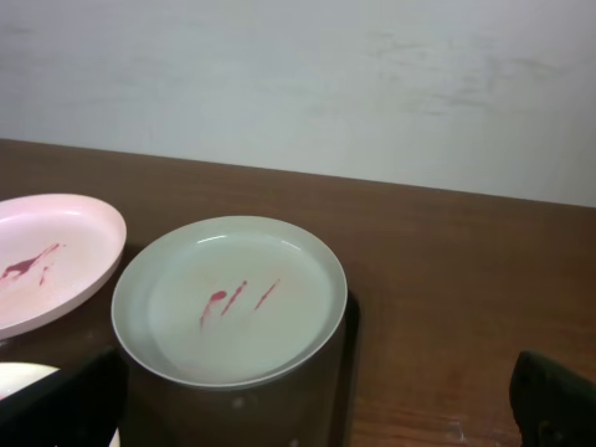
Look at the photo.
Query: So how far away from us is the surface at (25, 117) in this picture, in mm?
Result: I'd say 676 mm.
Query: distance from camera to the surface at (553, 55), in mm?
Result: Looks like 503 mm.
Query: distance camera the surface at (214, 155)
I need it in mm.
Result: Approximately 652 mm.
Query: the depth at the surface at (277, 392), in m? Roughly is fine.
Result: The surface at (277, 392) sits about 0.29 m away.
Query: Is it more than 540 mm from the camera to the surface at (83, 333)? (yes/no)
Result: No.
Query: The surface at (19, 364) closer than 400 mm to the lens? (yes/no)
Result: Yes.
